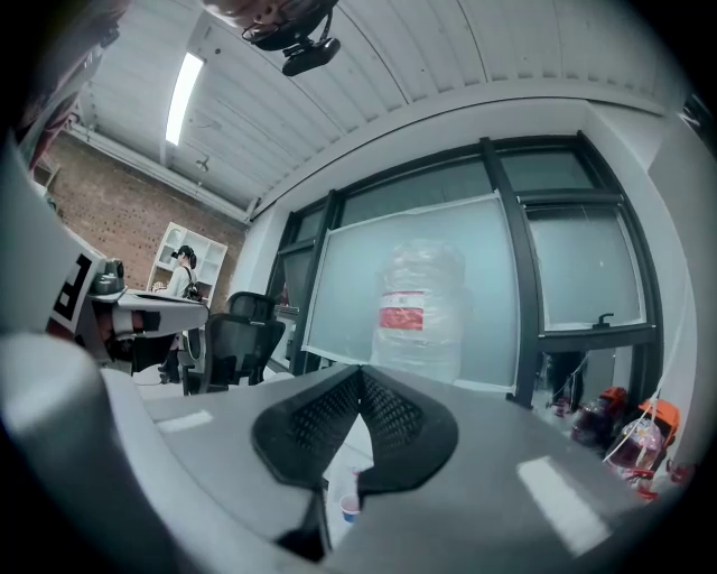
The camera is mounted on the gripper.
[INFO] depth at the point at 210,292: 210 centimeters
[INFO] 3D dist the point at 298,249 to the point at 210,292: 170 centimeters
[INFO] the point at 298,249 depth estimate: 193 centimeters
